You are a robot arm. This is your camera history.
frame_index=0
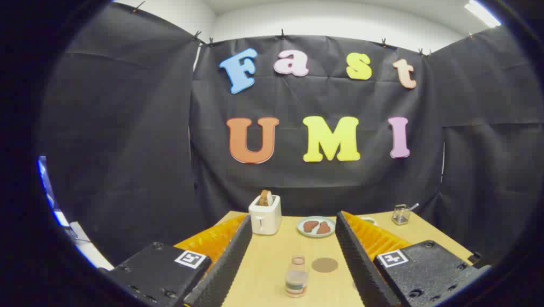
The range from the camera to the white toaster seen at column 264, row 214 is 74 cm.
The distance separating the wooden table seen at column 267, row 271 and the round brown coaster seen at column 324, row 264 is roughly 20 cm.
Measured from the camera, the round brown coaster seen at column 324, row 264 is 49 cm away.
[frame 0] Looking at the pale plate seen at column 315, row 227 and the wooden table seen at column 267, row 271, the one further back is the pale plate.
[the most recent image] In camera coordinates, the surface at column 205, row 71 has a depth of 108 cm.
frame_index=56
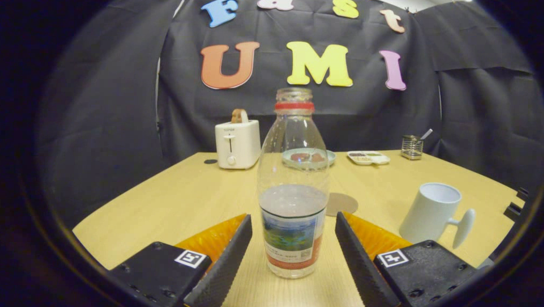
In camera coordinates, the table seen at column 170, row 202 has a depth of 32 cm.
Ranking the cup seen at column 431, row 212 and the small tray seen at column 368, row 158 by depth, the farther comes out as the small tray.
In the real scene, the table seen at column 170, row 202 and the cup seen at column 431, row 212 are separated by 48 cm, point to point.
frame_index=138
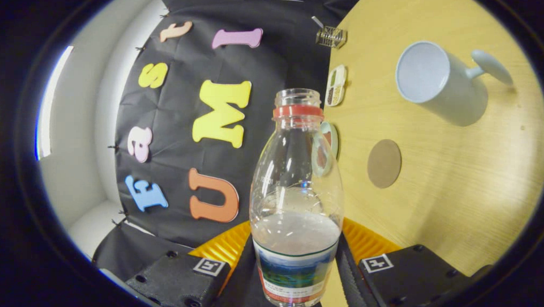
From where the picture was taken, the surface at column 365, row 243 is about 8 cm away.
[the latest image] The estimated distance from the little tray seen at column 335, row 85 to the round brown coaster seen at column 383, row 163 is 47 cm.
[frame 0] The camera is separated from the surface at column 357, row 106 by 99 cm.
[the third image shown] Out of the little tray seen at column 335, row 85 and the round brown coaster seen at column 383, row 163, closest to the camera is the round brown coaster.
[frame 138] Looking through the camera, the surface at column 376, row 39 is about 33 cm away.
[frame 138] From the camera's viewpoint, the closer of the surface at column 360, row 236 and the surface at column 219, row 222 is the surface at column 360, row 236.
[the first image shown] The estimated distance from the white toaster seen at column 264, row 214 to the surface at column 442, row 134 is 143 cm.
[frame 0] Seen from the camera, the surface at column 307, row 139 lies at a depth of 102 cm.
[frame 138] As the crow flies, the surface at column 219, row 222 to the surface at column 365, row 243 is 96 cm.
